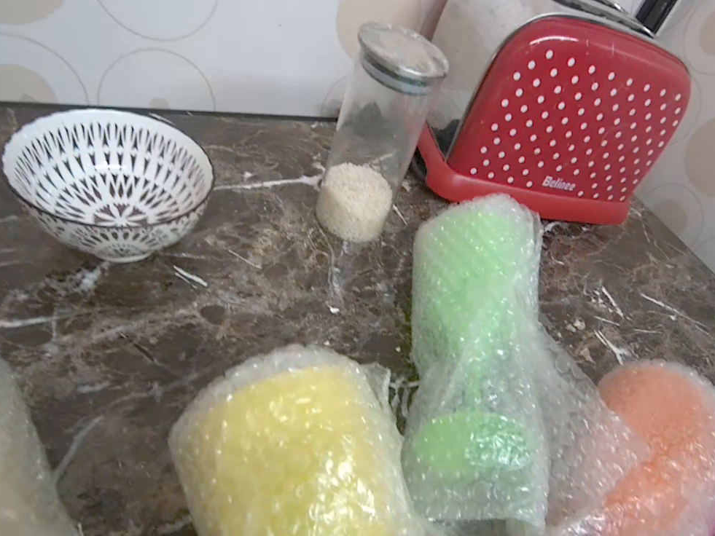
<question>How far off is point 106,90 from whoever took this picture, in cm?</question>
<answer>Maybe 49.6 centimeters.</answer>
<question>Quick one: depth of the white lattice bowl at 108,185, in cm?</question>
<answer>Looks like 37.6 centimeters.</answer>
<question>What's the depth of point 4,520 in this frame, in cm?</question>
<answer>That's 17.9 centimeters.</answer>
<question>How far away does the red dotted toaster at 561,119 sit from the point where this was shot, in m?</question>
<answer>Estimated at 0.460 meters.</answer>
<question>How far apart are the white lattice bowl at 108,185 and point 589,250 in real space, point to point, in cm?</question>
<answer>approx 47.6 centimeters</answer>
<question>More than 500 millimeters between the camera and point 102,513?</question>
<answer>No</answer>
